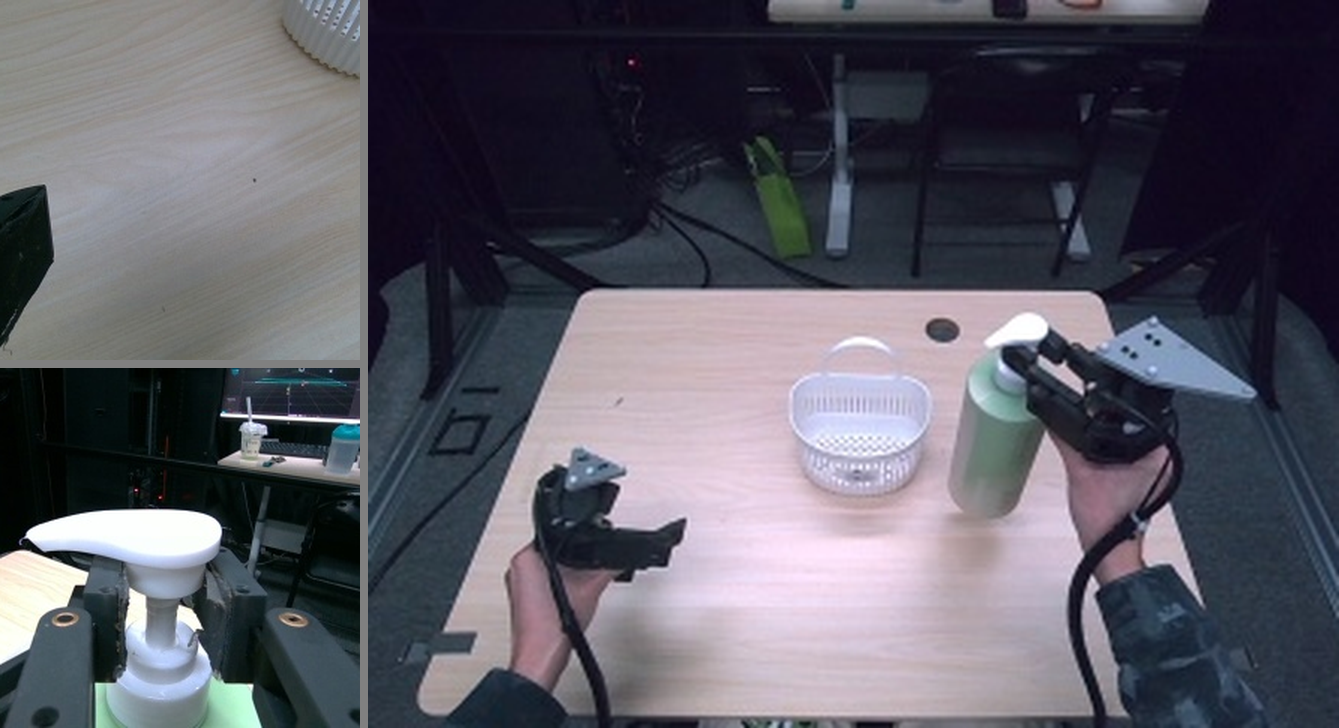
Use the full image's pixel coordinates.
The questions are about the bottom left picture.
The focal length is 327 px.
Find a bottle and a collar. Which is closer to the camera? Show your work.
Bottle: at (342, 449), depth ≈ 103.5 cm
Collar: at (158, 664), depth ≈ 11.4 cm
Depths: 11.4 < 103.5
Closer to the camera: collar
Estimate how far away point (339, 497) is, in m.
0.89
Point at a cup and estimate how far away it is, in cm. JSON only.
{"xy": [253, 438], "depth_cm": 122.8}
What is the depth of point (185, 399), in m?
1.81
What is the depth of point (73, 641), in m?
0.06
